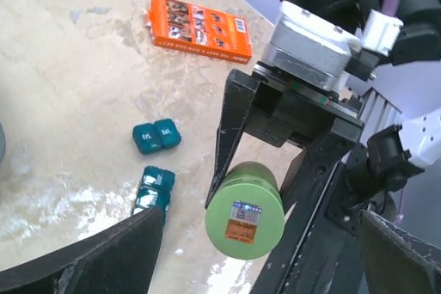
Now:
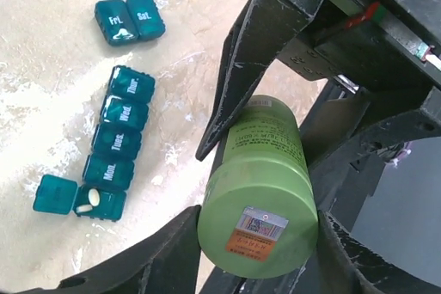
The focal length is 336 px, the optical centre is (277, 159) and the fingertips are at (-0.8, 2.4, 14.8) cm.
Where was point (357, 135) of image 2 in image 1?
[306, 163]
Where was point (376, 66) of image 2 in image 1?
[304, 117]
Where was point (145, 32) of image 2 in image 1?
[167, 142]
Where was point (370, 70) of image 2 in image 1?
[303, 121]
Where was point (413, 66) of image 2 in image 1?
[321, 109]
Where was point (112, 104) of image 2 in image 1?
[143, 192]
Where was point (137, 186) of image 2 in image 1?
[163, 257]
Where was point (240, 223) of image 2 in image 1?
[232, 214]
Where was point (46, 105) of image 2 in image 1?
[98, 199]
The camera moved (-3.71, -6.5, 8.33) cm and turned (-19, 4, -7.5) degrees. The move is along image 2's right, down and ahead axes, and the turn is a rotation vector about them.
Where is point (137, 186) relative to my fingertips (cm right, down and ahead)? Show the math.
Same point in image 1: (163, 257)
Lens distortion: small
Corrected for the turn = (163, 257) rotated by (19, -4, 7.5) degrees = (136, 127)
Shift in y = 127 − 186 = -59 px
Pixels from centre = 127 − 159 = -32 px
Depth = (focal length × move down − pixels from centre × move ahead) ÷ shift = (336 × (-6.5) − (-32) × 8.33) ÷ (-59) = (-2184 − (-266.56)) ÷ (-59) = -1917.44 ÷ (-59) = 32.5 cm
Right of the camera = (x − centre x) × depth ÷ focal length = (137 − 277) × 32.5 ÷ 336 = -13.5 cm
Down from the camera = (y − centre y) × depth ÷ focal length = (186 − 159) × 32.5 ÷ 336 = 2.6 cm
Offset = (right, down, depth) − fingertips = (-13.5, 2.6, 32.5) − (-0.8, 2.4, 14.8) = (-12.7, 0.2, 17.7) cm
Between the fingers? no
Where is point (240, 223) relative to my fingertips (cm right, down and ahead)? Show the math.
Same point in image 1: (232, 214)
Lens distortion: small
Corrected for the turn = (232, 214) rotated by (19, -4, 7.5) degrees = (208, 94)
Shift in y = 94 − 223 = -129 px
Pixels from centre = 94 − 159 = -65 px
Depth = (focal length × move down − pixels from centre × move ahead) ÷ shift = (336 × (-6.5) − (-65) × 8.33) ÷ (-129) = (-2184 − (-541.45)) ÷ (-129) = -1642.55 ÷ (-129) = 12.7 cm
Right of the camera = (x − centre x) × depth ÷ focal length = (240 − 277) × 12.7 ÷ 336 = -1.4 cm
Down from the camera = (y − centre y) × depth ÷ focal length = (223 − 159) × 12.7 ÷ 336 = 2.4 cm
Offset = (right, down, depth) − fingertips = (-1.4, 2.4, 12.7) − (-0.8, 2.4, 14.8) = (-0.6, 0.0, -2.1) cm
Between the fingers? maybe
